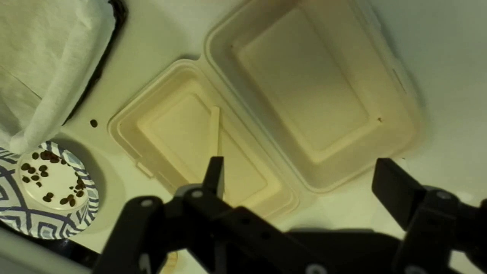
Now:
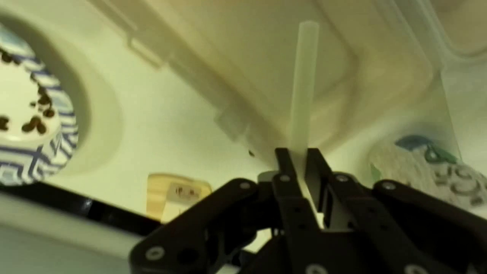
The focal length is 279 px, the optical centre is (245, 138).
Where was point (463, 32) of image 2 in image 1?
[322, 175]
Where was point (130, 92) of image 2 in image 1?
[133, 186]
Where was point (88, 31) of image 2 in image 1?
[114, 152]
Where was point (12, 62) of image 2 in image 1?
[66, 164]
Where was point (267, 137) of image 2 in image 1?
hidden
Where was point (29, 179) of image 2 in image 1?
[60, 237]
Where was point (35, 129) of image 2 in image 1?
[68, 202]
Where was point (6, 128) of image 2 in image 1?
[50, 200]
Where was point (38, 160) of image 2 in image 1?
[67, 224]
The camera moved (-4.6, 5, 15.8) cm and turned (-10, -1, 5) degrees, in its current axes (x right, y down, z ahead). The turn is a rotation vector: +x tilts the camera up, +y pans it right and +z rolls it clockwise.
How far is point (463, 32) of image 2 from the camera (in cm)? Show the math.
Same point in image 1: (322, 175)
Lens distortion: small
With the camera's turn undone = (322, 175) rotated by (10, 1, -5) degrees = (328, 119)
Parallax in x = 328 - 463 = -135 px
Pixels from centre = 328 - 245 = 83 px
Depth = (focal length * move right - pixels from centre * move ahead) / parallax = (279 * (-4.6) - 83 * 15.8) / (-135) = (-1283.4 - 1311.4) / (-135) = -2594.8 / (-135) = 19.2 cm
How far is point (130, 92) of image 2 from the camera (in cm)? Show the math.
Same point in image 1: (133, 186)
Lens distortion: small
With the camera's turn undone = (133, 186) rotated by (10, 1, -5) degrees = (143, 146)
Parallax in y = 146 - 92 = 54 px
Pixels from centre = 146 - 138 = 8 px
Depth = (focal length * move down - pixels from centre * move ahead) / parallax = (279 * 5 - 8 * 15.8) / 54 = (1395 - 126.4) / 54 = 1268.6 / 54 = 23.5 cm
